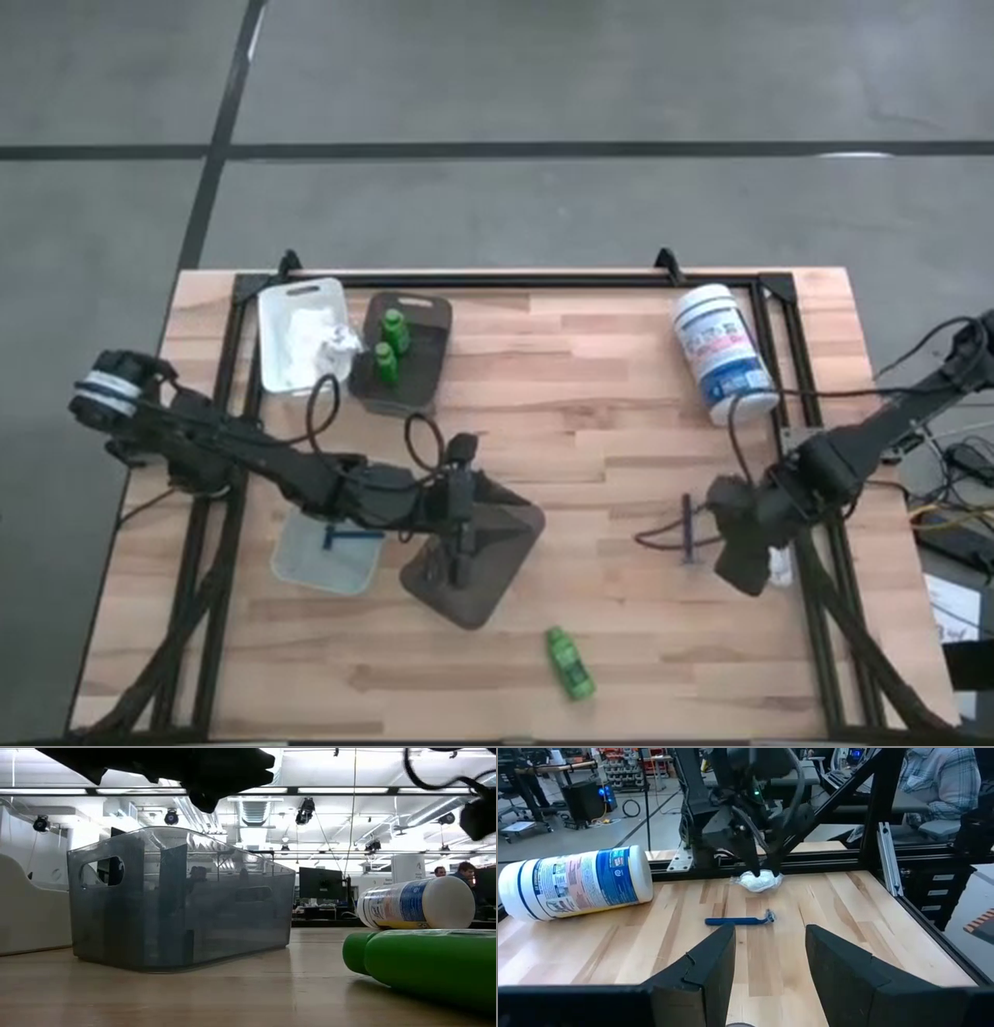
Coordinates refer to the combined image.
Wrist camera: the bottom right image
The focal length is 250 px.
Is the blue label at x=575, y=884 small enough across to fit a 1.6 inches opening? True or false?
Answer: False
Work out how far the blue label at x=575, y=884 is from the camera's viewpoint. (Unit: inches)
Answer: The range from the camera to the blue label at x=575, y=884 is 15.8 inches.
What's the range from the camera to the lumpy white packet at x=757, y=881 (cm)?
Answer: Along the camera's viewing axis, the lumpy white packet at x=757, y=881 is 47.2 centimetres out.
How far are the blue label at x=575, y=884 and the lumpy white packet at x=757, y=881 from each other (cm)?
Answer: The lumpy white packet at x=757, y=881 lies at a distance from the blue label at x=575, y=884 of about 30.4 centimetres.
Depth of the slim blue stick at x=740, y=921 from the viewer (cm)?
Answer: The slim blue stick at x=740, y=921 is at a depth of 41.3 centimetres.
